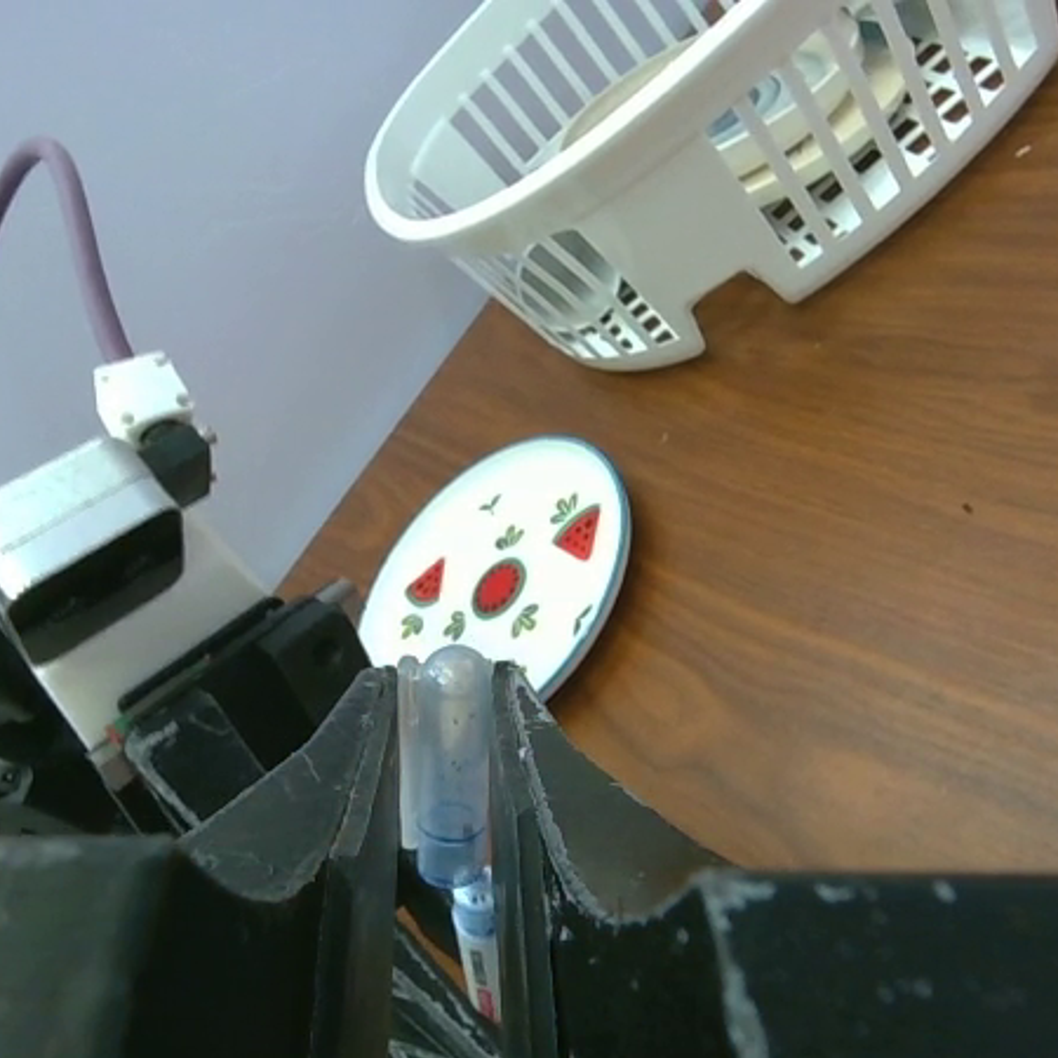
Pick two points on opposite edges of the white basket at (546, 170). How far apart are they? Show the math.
Actual size ≈ 33.2 cm
Edges: (365, 184), (943, 184)
Apparent size = 943 - 365 = 578 px
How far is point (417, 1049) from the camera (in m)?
0.217
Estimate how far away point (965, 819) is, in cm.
30.7
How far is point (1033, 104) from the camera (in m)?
0.452
